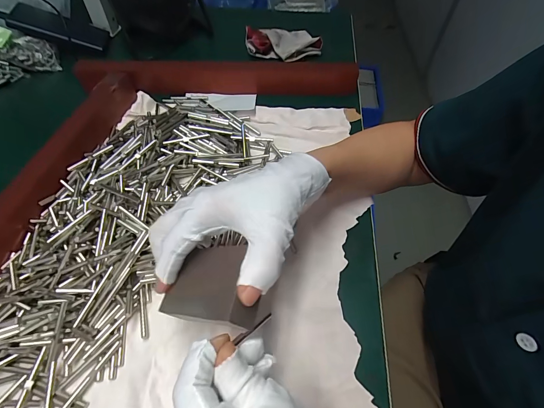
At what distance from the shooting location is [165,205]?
0.32m

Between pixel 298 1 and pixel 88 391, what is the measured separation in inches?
57.46

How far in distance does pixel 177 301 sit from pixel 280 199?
0.331ft

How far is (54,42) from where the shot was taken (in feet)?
1.60

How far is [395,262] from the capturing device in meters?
1.14

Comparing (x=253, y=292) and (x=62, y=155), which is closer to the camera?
(x=253, y=292)

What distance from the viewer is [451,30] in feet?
4.53

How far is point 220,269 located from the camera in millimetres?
212

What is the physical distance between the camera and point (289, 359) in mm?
251

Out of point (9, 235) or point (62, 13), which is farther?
point (62, 13)

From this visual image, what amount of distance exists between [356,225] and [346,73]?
0.790 ft

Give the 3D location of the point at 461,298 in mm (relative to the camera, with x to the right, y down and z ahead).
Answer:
(148, 74, 238)

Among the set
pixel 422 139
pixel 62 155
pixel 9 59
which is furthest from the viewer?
pixel 9 59

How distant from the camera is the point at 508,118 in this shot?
0.740 feet

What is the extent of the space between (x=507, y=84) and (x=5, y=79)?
0.63 meters

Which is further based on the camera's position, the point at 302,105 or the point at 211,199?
the point at 302,105

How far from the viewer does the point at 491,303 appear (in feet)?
0.65

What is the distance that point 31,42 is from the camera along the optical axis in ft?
1.57

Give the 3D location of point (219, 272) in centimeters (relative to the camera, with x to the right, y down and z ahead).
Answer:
(-3.5, 4.7, 21.1)

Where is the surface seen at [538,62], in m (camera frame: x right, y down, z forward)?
(0.197, -0.105, 0.224)

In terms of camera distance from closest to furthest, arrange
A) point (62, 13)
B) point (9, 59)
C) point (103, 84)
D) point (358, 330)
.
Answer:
point (358, 330), point (103, 84), point (9, 59), point (62, 13)

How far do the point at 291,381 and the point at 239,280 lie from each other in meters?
0.11

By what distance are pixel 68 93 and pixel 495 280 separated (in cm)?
62.7
